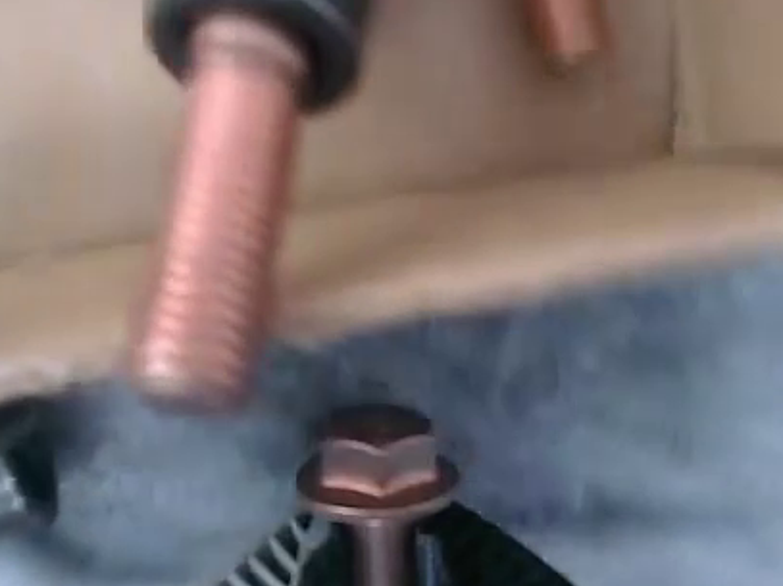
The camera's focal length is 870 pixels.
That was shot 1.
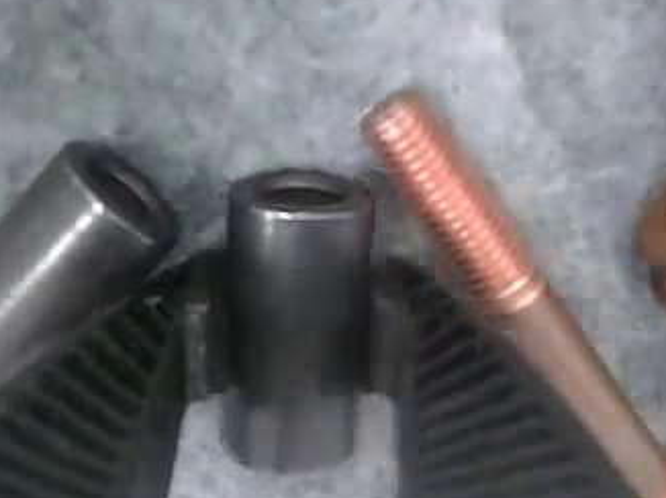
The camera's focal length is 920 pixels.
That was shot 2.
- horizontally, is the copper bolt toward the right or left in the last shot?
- right
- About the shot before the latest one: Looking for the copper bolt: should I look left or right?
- left
